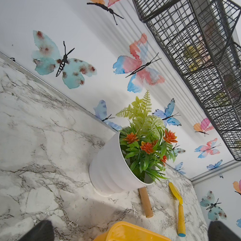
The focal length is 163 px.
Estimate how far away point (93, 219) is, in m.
0.329
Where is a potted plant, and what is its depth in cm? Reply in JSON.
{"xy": [136, 147], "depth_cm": 33.0}
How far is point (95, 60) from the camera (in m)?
0.416
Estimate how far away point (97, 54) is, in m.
0.404
